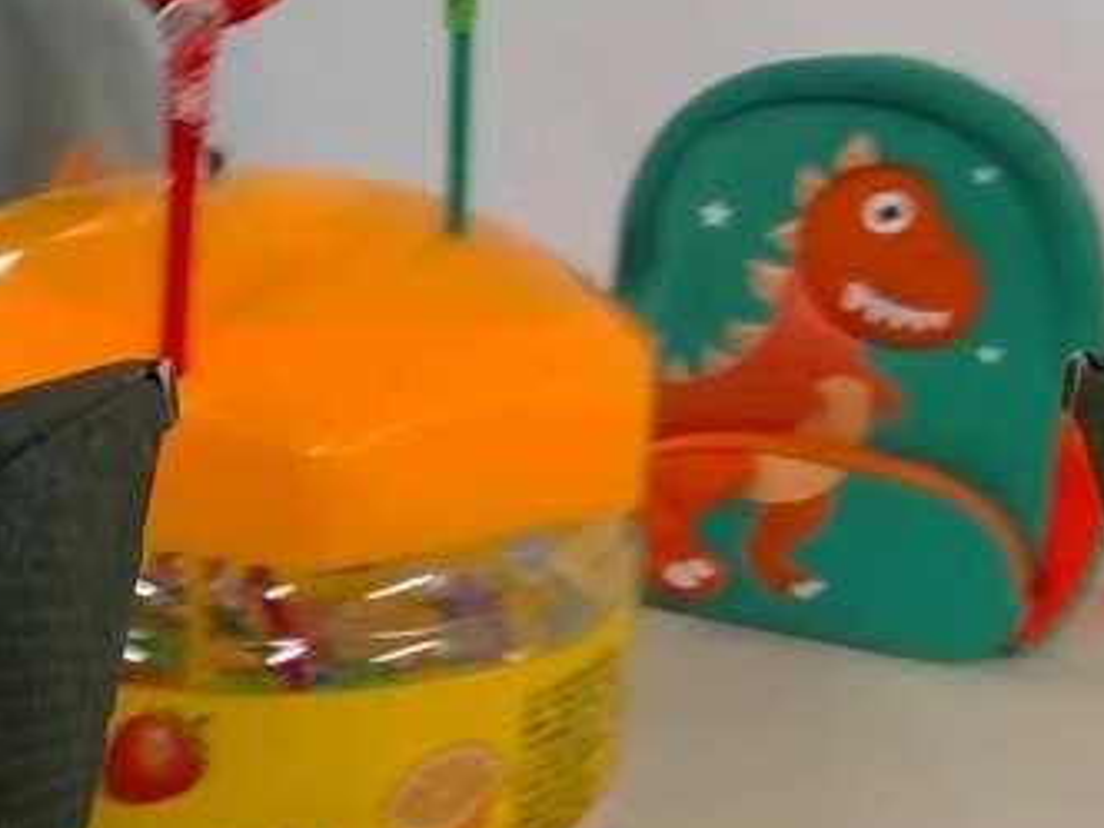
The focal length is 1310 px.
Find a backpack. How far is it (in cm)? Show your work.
Location: (859, 241)
Edges: (862, 58), (862, 646)
Apparent span = 646 - 58 = 588 px
Actual span: about 26.1 cm
Distance from the camera = focal length * actual span / apparent span = 1310 * 26.1 / 588 = 58.1 cm
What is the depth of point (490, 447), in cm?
18.6
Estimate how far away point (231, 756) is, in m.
0.175
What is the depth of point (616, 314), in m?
0.232
